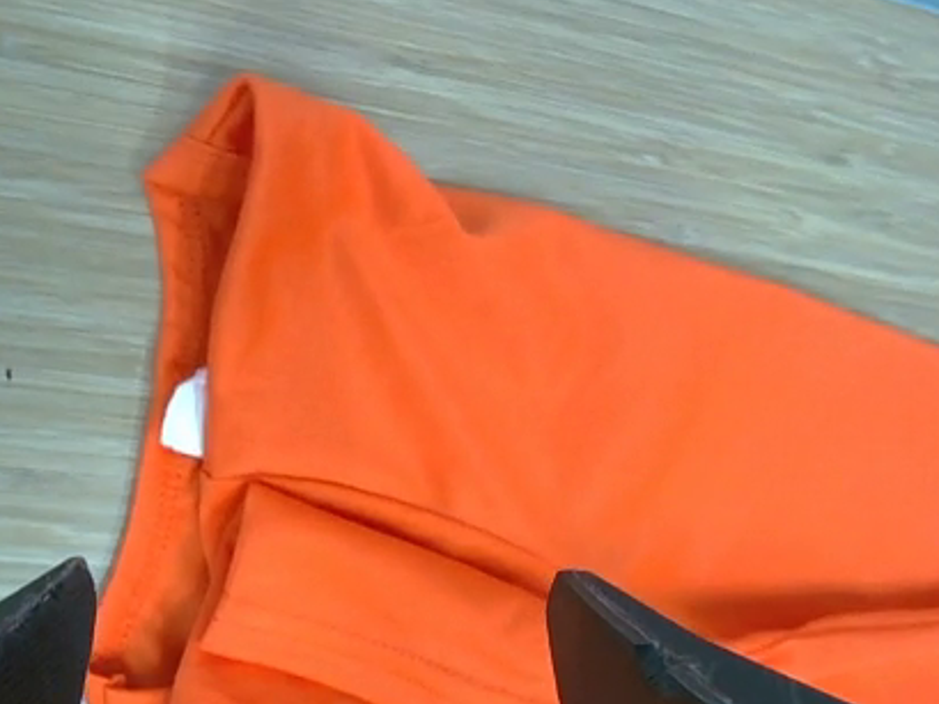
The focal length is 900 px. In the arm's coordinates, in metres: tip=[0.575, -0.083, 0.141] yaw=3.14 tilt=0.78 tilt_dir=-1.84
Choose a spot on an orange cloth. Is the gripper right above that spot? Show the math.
Orange cloth: at (476, 393)
Spot straight below the gripper: (236, 495)
Offset right in the image ≈ 0.075 m
Offset up in the image ≈ 0.027 m
Image right, in the arm's axes = (cos(yaw), sin(yaw)) = (cos(3.14), sin(3.14)) = (-1.000, 0.002)
Image up, in the arm's axes = (-sin(yaw), cos(yaw)) = (-0.002, -1.000)
Move = offset right * image right + offset up * image up = 0.075 * (-1.000, 0.002) + 0.027 * (-0.002, -1.000) = (-0.075, -0.027) m
Target = tip + move = (0.575, -0.083) + (-0.075, -0.027) = (0.500, -0.110) m
Length of the move = sqrt((-0.075)^2 + (-0.027)^2) = 0.080 m
Lined up (within 0.02 m)? 0.080 >= 0.02, so no
